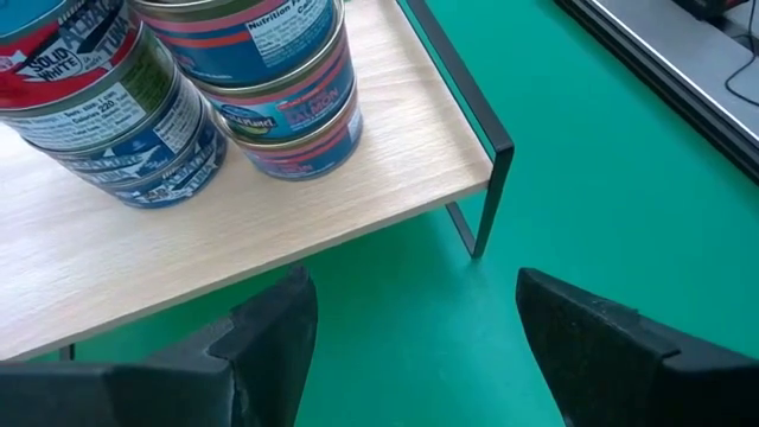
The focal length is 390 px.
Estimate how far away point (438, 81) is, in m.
0.266
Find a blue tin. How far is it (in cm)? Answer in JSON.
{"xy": [154, 193], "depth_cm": 23.1}
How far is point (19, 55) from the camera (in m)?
0.144
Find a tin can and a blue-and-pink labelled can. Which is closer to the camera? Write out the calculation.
Tin can: at (275, 110), depth: about 18.5 cm
Blue-and-pink labelled can: at (297, 160), depth: about 22.3 cm
Compare the depths: 18.5 < 22.3
Closer to the camera: tin can
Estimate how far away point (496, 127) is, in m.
0.209
